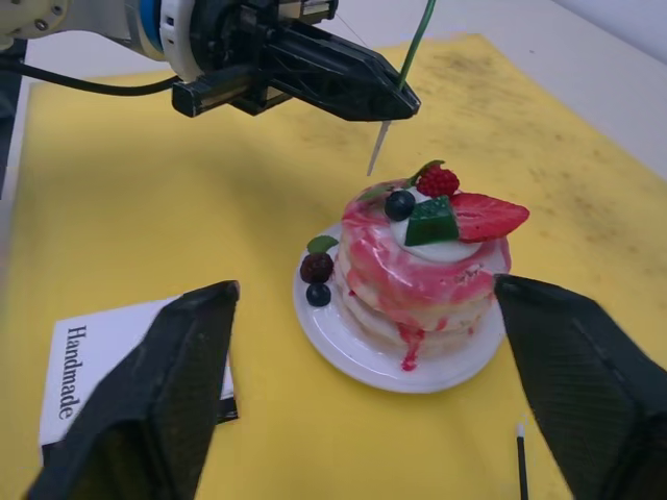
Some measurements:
- point 362,195 vs point 269,297 closest: Point 362,195
- point 573,271 z distance from camera: 276 mm
- point 345,64 compared to point 592,355, nearer: Point 592,355
- point 311,335 distance to camera: 219 mm
